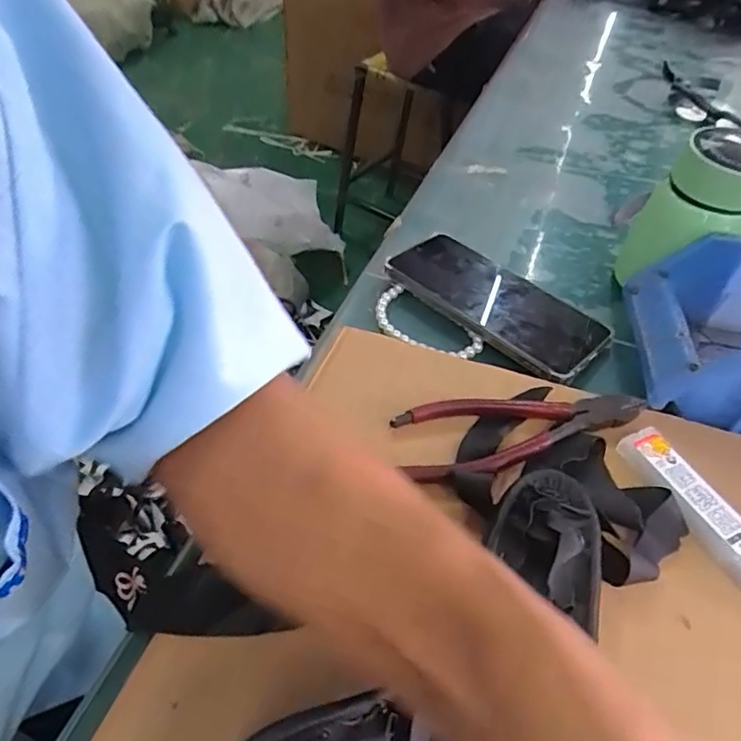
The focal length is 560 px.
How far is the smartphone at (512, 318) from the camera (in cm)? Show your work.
Opposite edges: (400, 253), (590, 363)
Real size parallel to the image plane ≈ 16.3 cm
Size in pixels = sqrt((590 - 400)^2 + (363 - 253)^2) = 220 px
Distance from the camera = focal length * real size / size in pixels = 560 * 16.3 / 220 = 41.5 cm
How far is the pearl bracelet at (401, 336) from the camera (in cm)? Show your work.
Opposite edges: (378, 297), (472, 359)
Real size parallel to the image plane ≈ 8.0 cm
Size in pixels = sqrt((472 - 378)^2 + (359 - 297)^2) = 113 px
Distance from the camera = focal length * real size / size in pixels = 560 * 8.0 / 113 = 39.6 cm
